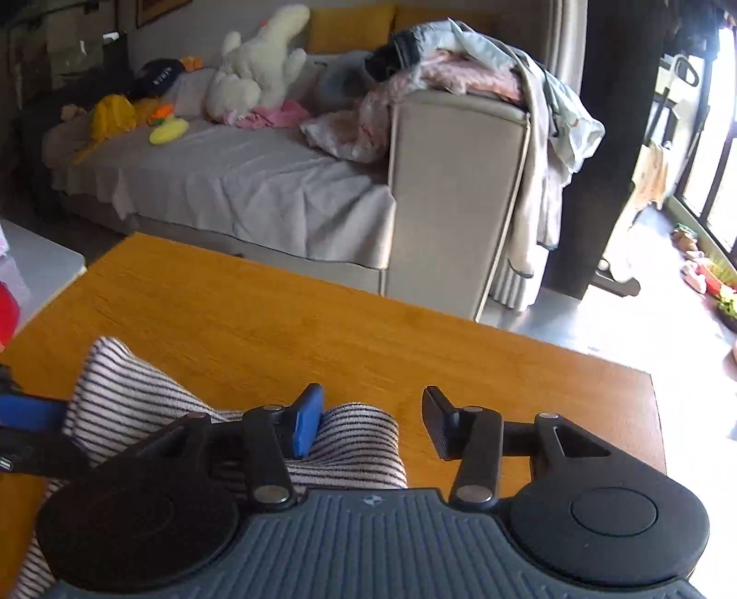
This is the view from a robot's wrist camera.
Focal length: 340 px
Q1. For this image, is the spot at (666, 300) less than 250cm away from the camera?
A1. yep

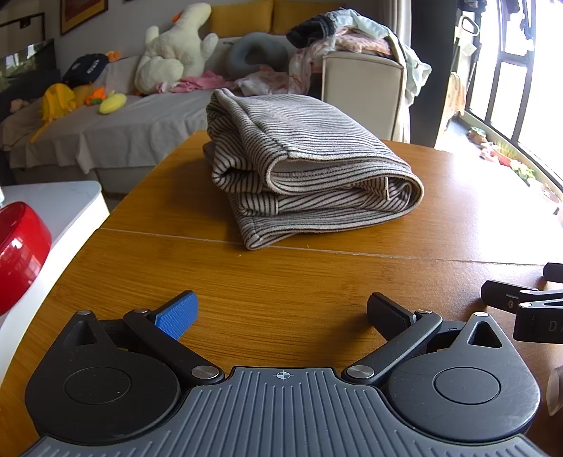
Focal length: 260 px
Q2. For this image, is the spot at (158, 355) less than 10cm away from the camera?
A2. yep

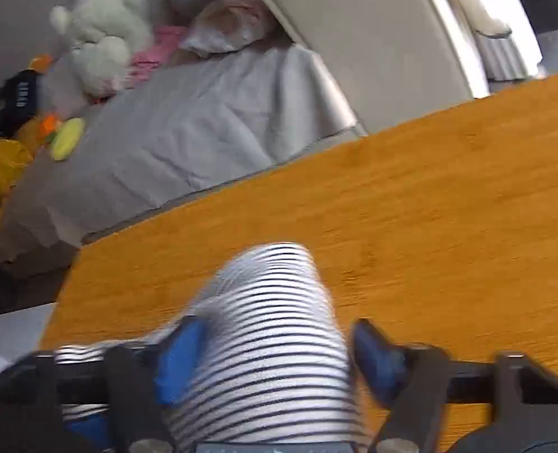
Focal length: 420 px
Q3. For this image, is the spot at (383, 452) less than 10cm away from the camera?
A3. yep

